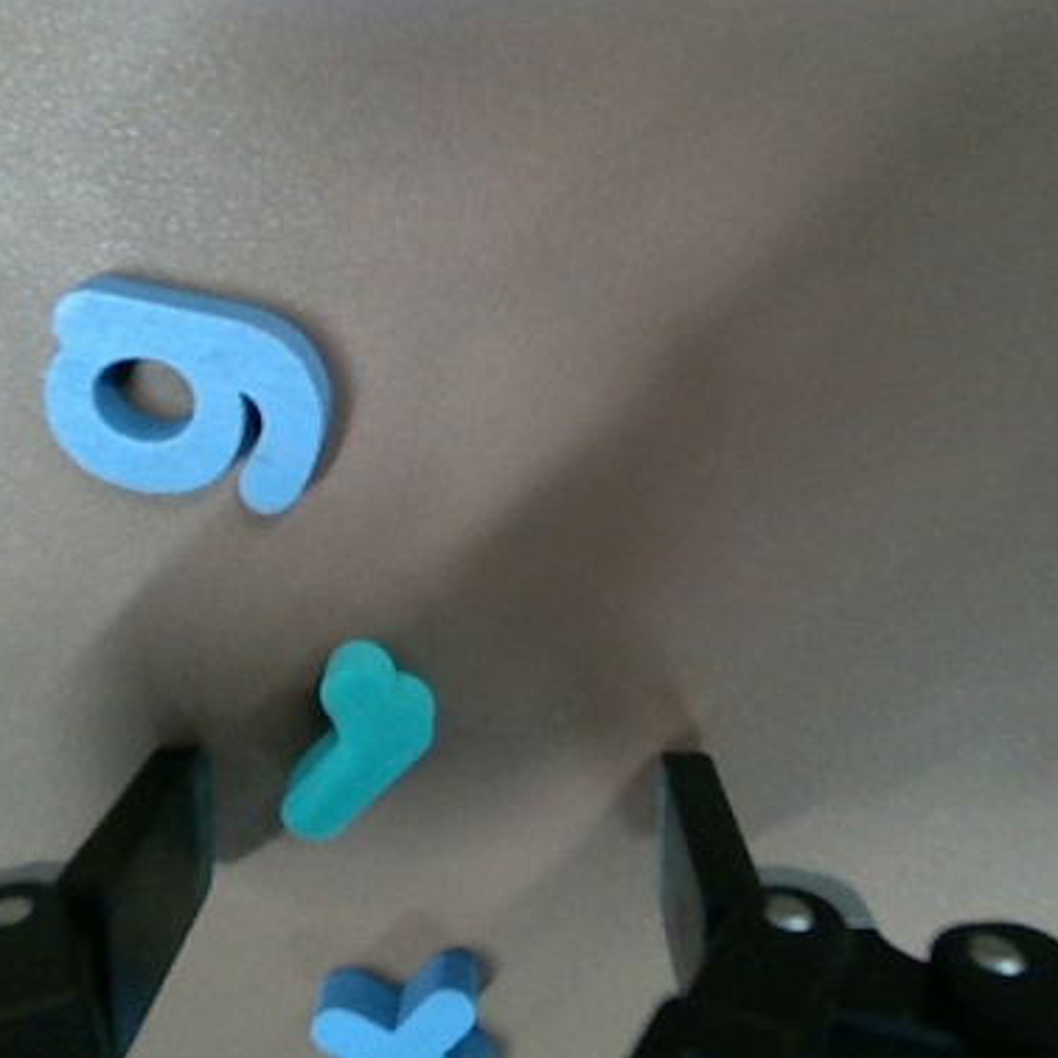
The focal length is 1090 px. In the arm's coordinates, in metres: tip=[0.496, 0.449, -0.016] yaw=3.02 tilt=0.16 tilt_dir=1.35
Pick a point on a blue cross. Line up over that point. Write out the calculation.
Blue cross: pixel (402, 1020)
Where the gripper would land: (443, 801)
Gap right in the picture ≈ -0.006 m
Gap up in the picture ≈ -0.025 m
Picture right, in the arm's axes = (cos(yaw), sin(yaw)) = (cos(3.02), sin(3.02)) = (-0.993, 0.121)
Picture up, in the arm's axes = (-sin(yaw), cos(yaw)) = (-0.121, -0.993)
Move = gap right × picture right + gap up × picture up = -0.006 × (-0.993, 0.121) + (-0.025) × (-0.121, -0.993) = (0.009, 0.024) m
Goal = tip + move = (0.496, 0.449) + (0.009, 0.024) = (0.505, 0.473) m
Distance to move = √(0.009² + 0.024²) = 0.026 m
Lined up to begin with (within 0.02 m)? 0.026 ≥ 0.02, so no
